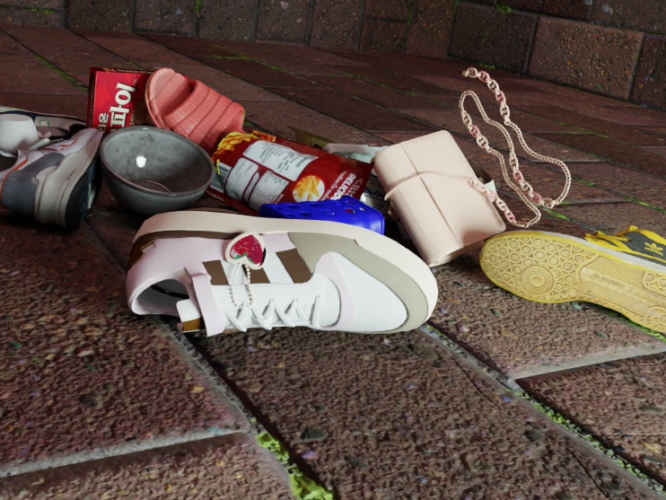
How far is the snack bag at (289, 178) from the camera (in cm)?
103.6
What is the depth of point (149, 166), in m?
1.006
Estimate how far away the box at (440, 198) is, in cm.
116.5
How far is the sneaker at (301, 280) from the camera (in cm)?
75.0
